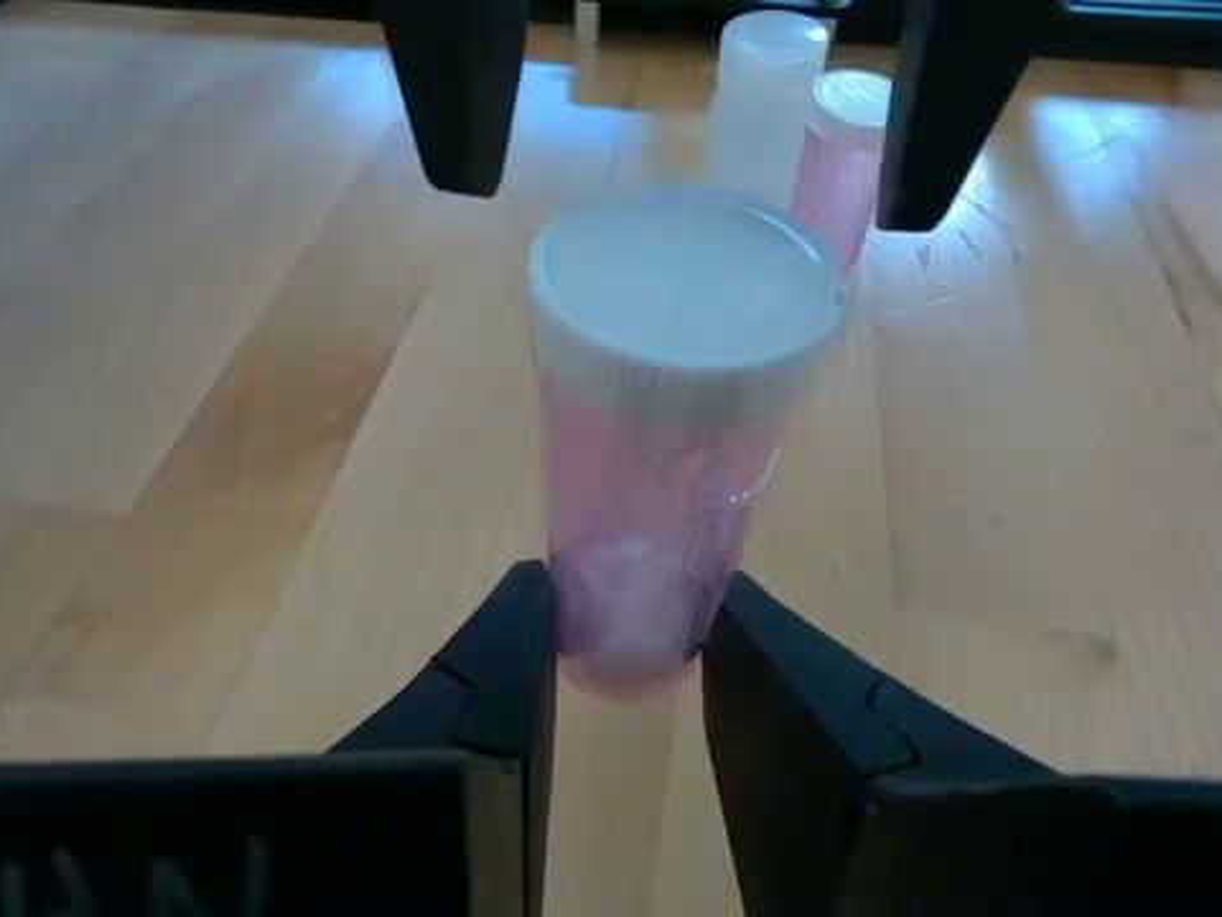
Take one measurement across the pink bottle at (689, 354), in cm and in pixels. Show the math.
Physical size ≈ 4.5 cm
Edge pixels: (677, 189), (710, 621)
Size in the image = √((710 − 677)² + (621 − 189)²) = 433 px
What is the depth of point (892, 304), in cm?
25.8
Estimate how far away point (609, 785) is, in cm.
16.2
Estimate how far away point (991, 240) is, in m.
0.279
